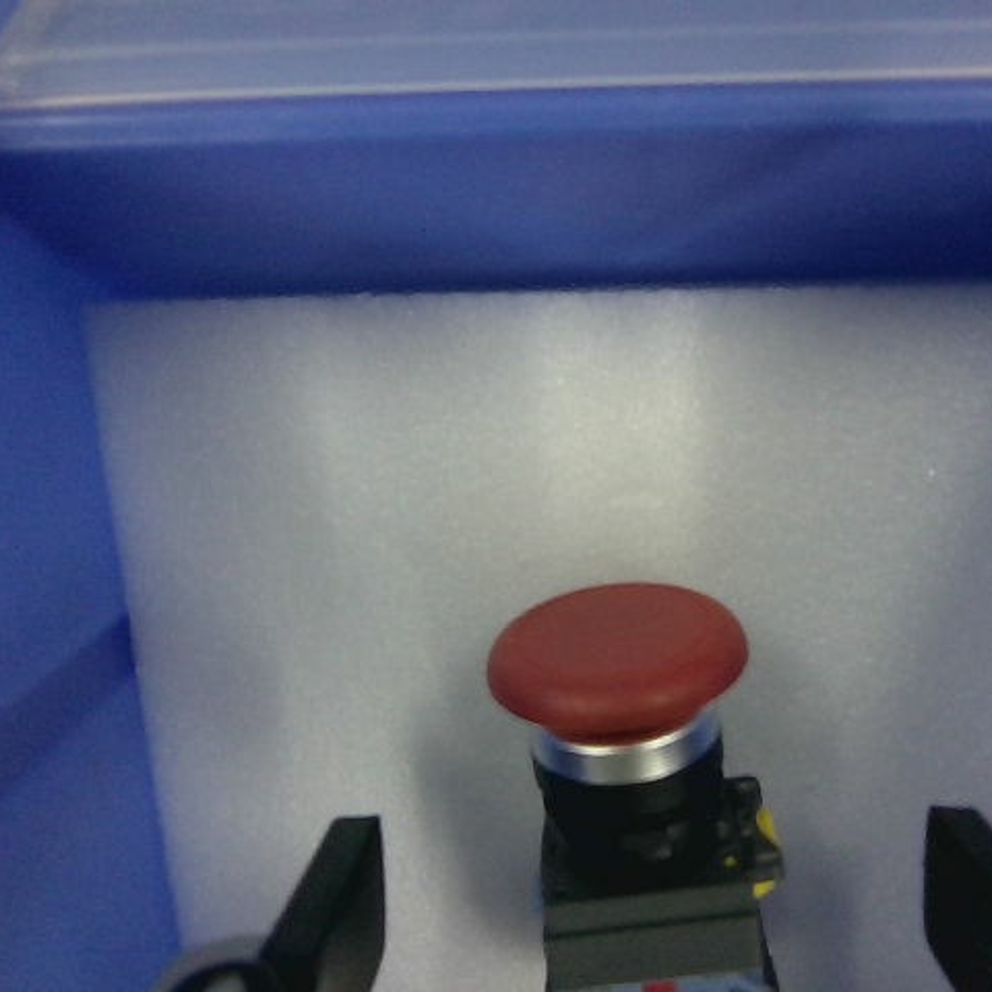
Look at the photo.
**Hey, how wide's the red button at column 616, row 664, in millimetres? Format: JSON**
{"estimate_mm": 39}

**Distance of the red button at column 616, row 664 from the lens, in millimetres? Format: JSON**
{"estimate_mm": 138}

